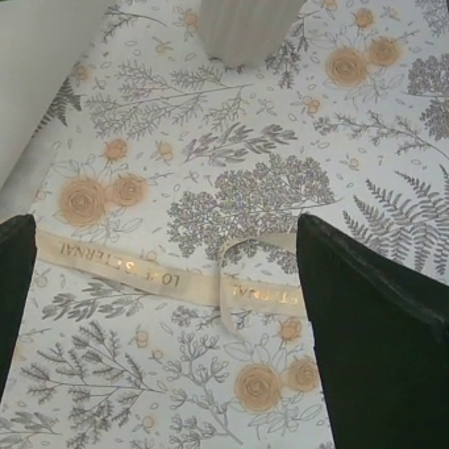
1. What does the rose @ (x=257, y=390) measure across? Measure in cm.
4 centimetres.
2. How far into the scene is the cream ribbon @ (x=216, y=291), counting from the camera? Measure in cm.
45 centimetres.
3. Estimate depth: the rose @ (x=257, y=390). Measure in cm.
44 centimetres.
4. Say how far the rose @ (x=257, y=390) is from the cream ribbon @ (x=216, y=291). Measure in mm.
89 millimetres.
